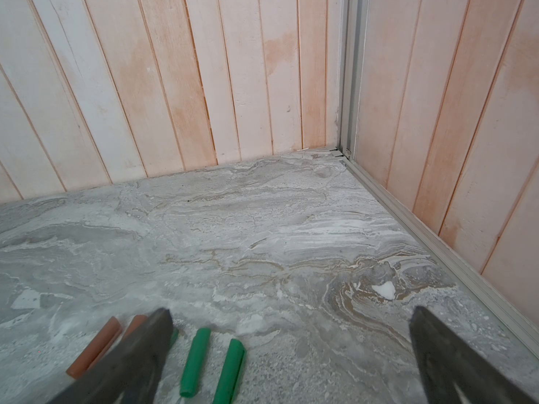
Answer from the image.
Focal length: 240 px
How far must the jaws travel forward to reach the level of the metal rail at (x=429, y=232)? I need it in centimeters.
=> ~19.6 centimeters
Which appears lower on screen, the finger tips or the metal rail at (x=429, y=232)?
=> the finger tips
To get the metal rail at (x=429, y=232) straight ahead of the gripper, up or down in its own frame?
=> down
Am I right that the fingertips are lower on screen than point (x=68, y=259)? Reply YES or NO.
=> YES
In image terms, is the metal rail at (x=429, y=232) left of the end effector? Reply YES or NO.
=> NO
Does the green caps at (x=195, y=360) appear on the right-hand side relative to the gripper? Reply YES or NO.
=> NO
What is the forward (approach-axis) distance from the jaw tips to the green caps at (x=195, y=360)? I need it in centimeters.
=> ~4.7 centimeters
